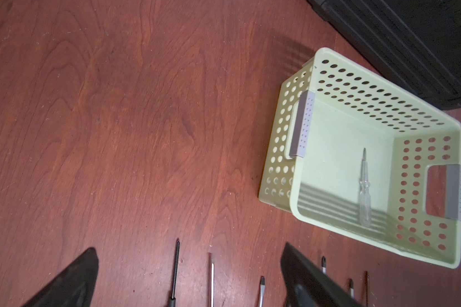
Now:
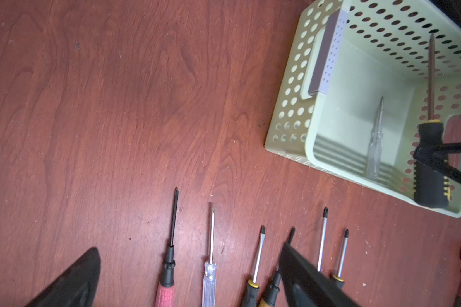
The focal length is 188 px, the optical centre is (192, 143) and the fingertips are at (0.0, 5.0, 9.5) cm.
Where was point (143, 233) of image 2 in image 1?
[146, 285]
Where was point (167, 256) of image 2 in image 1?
out of view
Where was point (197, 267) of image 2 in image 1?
out of view
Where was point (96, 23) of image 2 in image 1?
[114, 102]
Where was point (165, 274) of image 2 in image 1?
out of view
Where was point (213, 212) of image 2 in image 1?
[212, 262]
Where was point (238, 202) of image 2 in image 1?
[236, 252]
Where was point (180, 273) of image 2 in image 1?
out of view
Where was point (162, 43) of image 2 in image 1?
[166, 113]
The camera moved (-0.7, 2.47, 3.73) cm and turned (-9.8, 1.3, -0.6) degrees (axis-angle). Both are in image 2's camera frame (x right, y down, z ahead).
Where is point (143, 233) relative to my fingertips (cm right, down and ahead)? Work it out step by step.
Match in image 1: (146, 285)
Lens distortion: small
With the camera's turn undone = (146, 285) rotated by (9.8, -1.3, 0.6) degrees = (145, 240)
Shift in y = 240 - 233 = 7 px, too small to triangulate
Depth by eye ≈ 23.1 cm
Right of the camera ≈ -6.0 cm
Down from the camera ≈ 10.4 cm
Offset = (right, down, depth) - fingertips = (-6.0, 10.4, 23.1) - (0.0, 5.0, 9.5) = (-6.0, 5.4, 13.6) cm
Is that point where the fingertips would close? no
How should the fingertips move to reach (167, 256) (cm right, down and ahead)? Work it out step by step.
Match in image 1: out of view, so can't triangulate
Depth by eye ≈ 23.1 cm
Right of the camera ≈ -3.0 cm
Down from the camera ≈ 13.0 cm
Offset = (right, down, depth) - fingertips = (-3.0, 13.0, 23.1) - (0.0, 5.0, 9.5) = (-3.0, 8.0, 13.6) cm
Is that point where the fingertips would close? no
